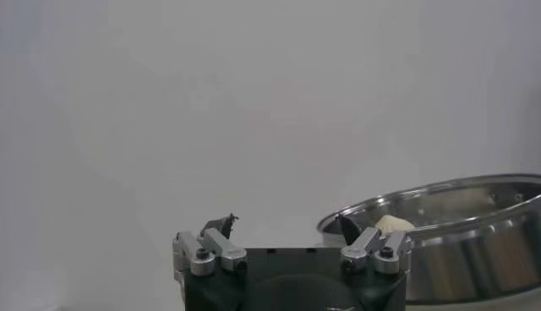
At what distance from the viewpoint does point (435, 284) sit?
26.0 cm

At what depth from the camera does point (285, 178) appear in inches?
27.32

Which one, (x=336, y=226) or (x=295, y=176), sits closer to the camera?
(x=336, y=226)

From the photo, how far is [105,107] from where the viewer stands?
67.6 cm

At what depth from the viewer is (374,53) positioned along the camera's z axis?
71.7cm

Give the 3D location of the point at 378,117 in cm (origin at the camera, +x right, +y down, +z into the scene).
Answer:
(27.2, -10.1, 71.0)

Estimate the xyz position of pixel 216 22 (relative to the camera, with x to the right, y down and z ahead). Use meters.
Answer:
(-0.139, -0.338, 0.698)

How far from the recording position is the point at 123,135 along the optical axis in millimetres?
678

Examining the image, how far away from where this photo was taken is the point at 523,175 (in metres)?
0.371

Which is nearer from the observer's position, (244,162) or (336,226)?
(336,226)

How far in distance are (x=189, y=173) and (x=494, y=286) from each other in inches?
23.59

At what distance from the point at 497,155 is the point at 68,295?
1135 mm

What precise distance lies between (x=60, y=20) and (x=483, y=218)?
0.911 metres

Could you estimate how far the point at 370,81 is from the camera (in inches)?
28.08

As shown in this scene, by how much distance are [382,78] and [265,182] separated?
0.403 m

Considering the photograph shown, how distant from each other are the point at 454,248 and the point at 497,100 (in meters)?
0.679

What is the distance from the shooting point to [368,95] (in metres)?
0.711

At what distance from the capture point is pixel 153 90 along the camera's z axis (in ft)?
2.244

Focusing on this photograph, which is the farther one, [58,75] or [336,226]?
[58,75]

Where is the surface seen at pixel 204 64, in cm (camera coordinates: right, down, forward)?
(-16.9, -22.9, 69.3)

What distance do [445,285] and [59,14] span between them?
3.025ft
